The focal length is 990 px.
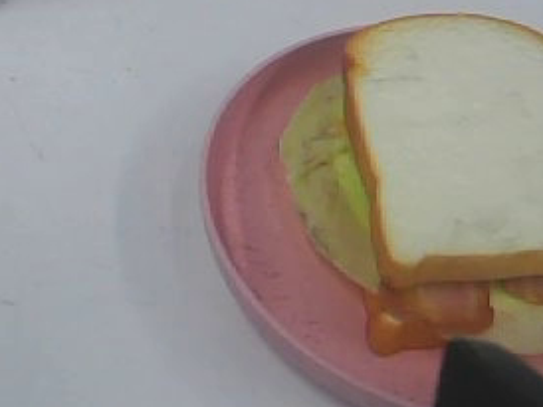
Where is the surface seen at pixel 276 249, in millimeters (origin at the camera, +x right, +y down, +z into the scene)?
(2, 20, 429)

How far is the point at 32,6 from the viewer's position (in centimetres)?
52.0

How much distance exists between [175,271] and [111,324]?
0.124 ft

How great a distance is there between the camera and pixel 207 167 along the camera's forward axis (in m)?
0.427

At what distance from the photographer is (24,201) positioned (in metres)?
0.439

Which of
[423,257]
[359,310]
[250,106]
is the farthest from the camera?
[250,106]

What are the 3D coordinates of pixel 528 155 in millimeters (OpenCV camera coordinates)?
(102, -20, 415)

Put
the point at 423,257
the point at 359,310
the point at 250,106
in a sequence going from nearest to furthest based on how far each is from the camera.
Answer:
the point at 423,257, the point at 359,310, the point at 250,106

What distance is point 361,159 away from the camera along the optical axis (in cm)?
41.5

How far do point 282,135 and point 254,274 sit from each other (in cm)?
7.0

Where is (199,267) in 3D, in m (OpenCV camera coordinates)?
(-0.031, 0.027, 0.428)

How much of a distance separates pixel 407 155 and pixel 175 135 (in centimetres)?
12.0

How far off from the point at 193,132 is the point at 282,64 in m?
0.053

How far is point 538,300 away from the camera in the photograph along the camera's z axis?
398mm

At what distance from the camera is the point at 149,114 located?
1.575 ft

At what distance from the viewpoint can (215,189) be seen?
43.0 cm

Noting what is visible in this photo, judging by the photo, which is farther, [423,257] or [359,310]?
[359,310]

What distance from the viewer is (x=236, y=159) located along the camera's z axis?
0.448 m

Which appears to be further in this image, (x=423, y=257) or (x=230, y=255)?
(x=230, y=255)

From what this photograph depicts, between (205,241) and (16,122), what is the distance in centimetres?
11.4

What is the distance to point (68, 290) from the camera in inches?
16.27

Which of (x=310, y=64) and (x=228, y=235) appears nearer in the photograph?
(x=228, y=235)
